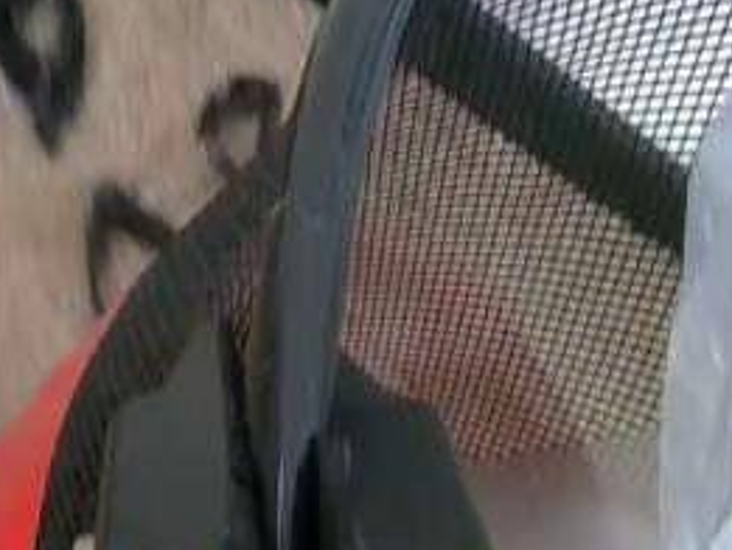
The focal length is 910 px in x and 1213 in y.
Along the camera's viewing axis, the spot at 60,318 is 38 cm out.
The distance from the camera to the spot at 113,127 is 42 cm.
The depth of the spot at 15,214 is 38 cm.
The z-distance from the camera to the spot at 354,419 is 12 cm.
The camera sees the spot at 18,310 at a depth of 37 cm.
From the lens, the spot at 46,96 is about 40 cm away.
